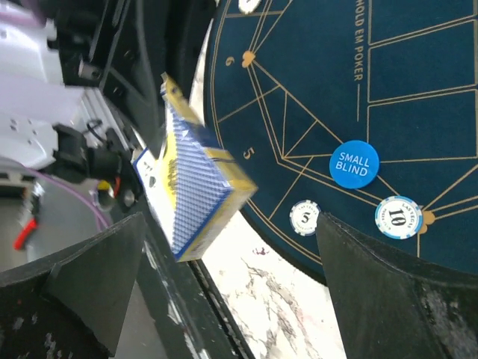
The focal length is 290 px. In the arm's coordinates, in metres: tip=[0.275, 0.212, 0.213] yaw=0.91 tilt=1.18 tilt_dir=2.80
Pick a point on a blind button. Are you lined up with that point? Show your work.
Blind button: at (354, 164)
Going straight down, the gripper lands at: (353, 229)
Gap right in the image: about 0.010 m
Gap up in the image: about 0.065 m
Image right, in the arm's axes = (cos(yaw), sin(yaw)) = (cos(0.91), sin(0.91)) = (0.614, 0.790)
Image up, in the arm's axes = (-sin(yaw), cos(yaw)) = (-0.790, 0.614)
Move = gap right * image right + gap up * image up = 0.010 * (0.614, 0.790) + 0.065 * (-0.790, 0.614) = (-0.045, 0.048) m
Target = tip + move = (0.275, 0.212) + (-0.045, 0.048) = (0.230, 0.260) m
Distance to move = sqrt((-0.045)^2 + 0.048^2) = 0.066 m
Lined up (within 0.02 m)? 0.066 >= 0.02, so no
